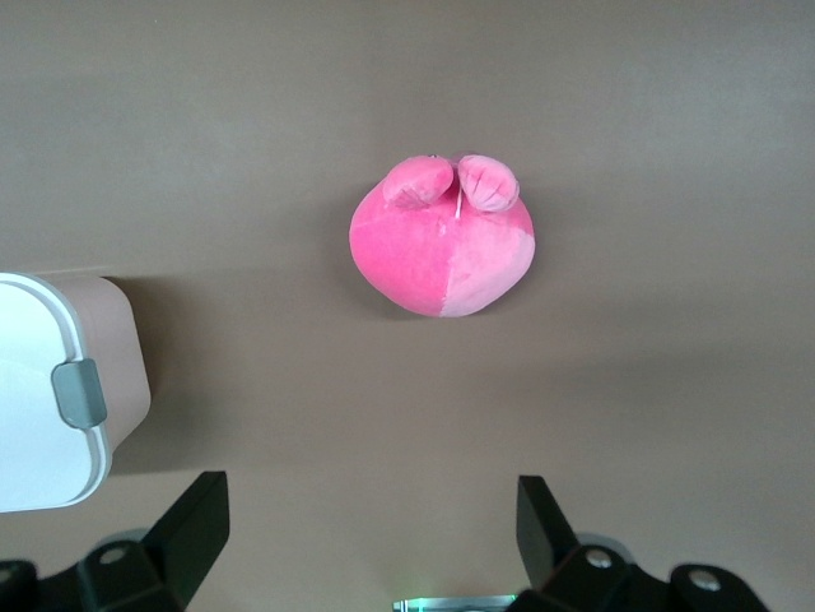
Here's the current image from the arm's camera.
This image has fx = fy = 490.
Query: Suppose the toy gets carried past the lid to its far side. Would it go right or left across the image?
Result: left
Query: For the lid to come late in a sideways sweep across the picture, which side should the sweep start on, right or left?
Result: right
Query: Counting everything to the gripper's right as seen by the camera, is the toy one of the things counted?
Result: yes
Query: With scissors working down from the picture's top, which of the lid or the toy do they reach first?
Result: the toy
